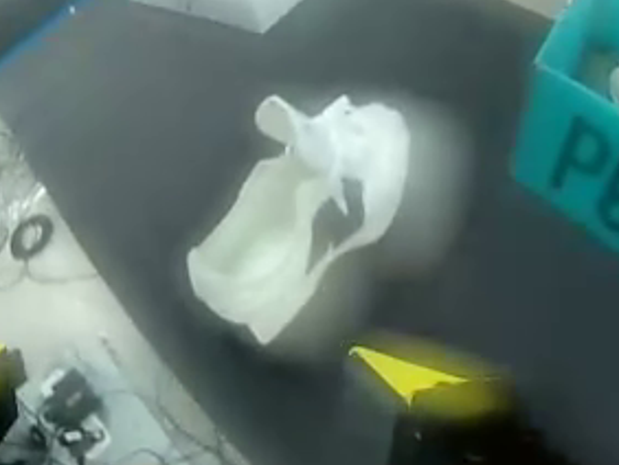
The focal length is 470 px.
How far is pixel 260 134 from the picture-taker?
1.884 feet

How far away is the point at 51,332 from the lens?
131.0cm

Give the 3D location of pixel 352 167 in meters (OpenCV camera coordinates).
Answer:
(0.041, -0.059, 0.432)

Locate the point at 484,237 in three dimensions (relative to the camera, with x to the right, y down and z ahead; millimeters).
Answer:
(183, 9, 459)

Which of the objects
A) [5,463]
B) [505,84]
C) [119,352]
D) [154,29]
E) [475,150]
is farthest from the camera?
[119,352]

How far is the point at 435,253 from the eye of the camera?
46.0cm

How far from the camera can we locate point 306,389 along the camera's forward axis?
1.349ft

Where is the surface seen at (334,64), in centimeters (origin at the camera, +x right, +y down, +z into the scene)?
(4.3, -23.0, 62.0)

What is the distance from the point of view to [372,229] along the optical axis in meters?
0.462

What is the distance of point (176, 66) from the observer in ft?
2.232

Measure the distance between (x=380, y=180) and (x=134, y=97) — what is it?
423 mm

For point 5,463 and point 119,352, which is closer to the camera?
point 5,463

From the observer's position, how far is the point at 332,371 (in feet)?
1.363

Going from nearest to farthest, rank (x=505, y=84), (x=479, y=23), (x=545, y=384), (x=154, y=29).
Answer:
1. (x=545, y=384)
2. (x=505, y=84)
3. (x=479, y=23)
4. (x=154, y=29)

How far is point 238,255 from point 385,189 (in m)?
0.161

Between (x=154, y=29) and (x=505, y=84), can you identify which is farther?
(x=154, y=29)

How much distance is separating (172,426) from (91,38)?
923 mm

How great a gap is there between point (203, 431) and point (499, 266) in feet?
2.895

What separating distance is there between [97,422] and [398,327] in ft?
3.071

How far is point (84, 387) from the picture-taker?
1.058 m

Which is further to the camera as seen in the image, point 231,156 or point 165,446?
point 165,446

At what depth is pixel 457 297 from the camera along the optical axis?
1.421 ft

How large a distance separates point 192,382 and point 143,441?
2.436 feet
